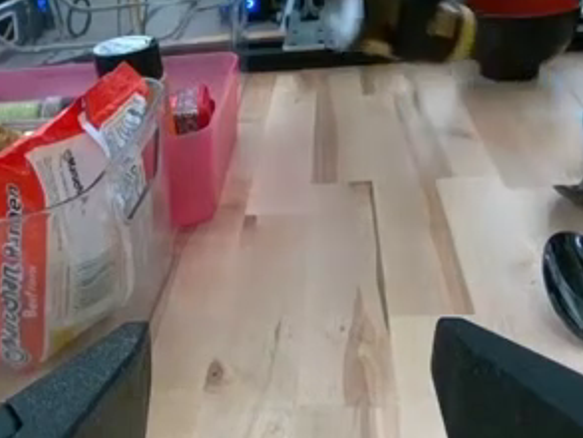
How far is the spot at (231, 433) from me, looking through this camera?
The spot at (231, 433) sits about 0.274 m away.
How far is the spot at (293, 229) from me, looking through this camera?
The spot at (293, 229) sits about 0.419 m away.
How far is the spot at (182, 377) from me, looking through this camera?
The spot at (182, 377) sits about 0.305 m away.
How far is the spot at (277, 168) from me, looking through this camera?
The spot at (277, 168) sits about 0.498 m away.
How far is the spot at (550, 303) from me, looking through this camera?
The spot at (550, 303) sits about 0.341 m away.
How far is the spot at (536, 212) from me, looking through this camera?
The spot at (536, 212) sits about 0.421 m away.
